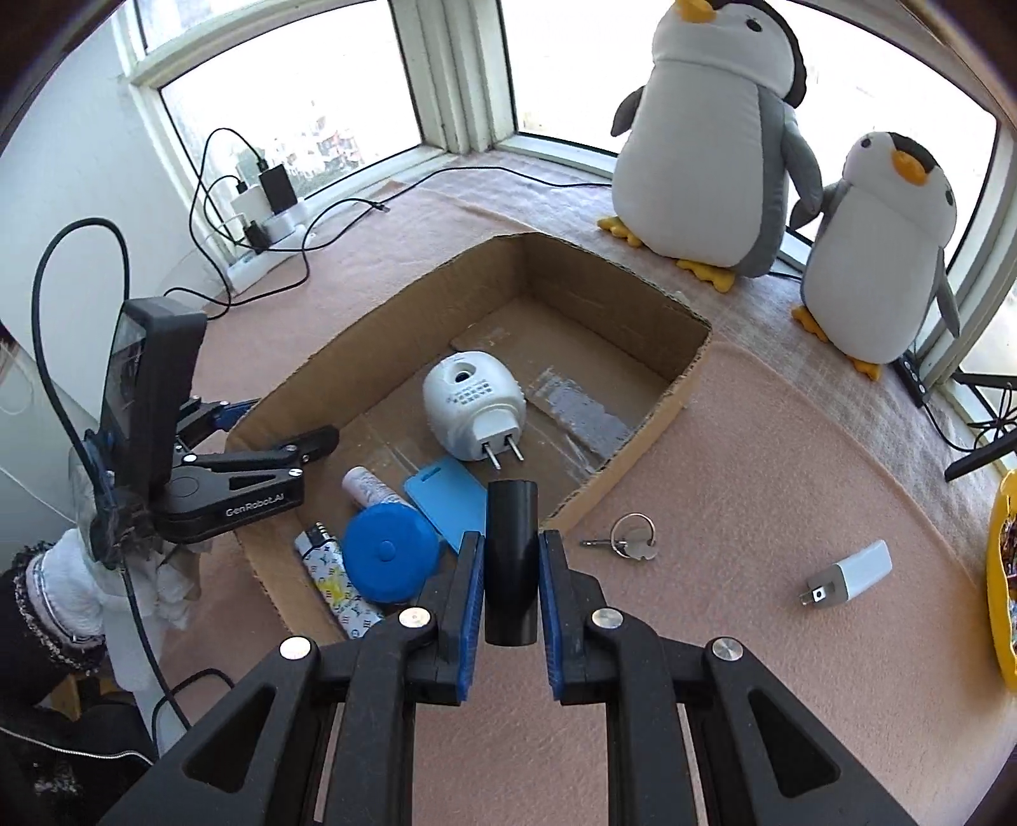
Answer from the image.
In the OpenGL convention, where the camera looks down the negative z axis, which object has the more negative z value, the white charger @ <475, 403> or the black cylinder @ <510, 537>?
the white charger
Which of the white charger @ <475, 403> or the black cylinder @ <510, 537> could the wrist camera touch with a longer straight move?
the white charger
